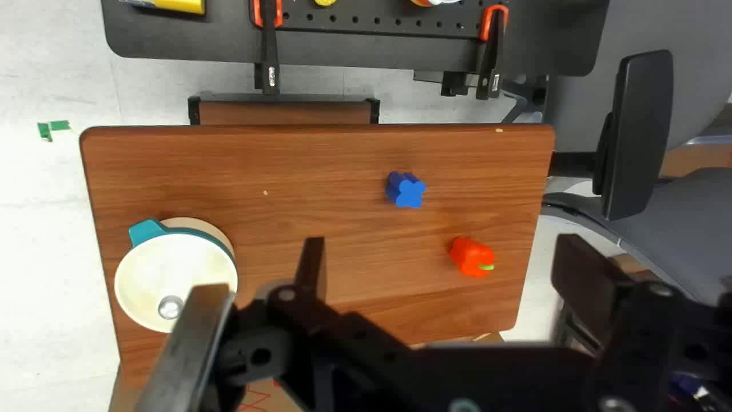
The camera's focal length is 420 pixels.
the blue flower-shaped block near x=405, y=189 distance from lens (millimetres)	516
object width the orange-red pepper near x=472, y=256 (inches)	2.0
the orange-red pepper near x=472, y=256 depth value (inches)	22.4
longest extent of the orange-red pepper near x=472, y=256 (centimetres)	7.1
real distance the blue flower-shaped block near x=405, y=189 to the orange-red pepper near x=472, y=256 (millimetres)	141
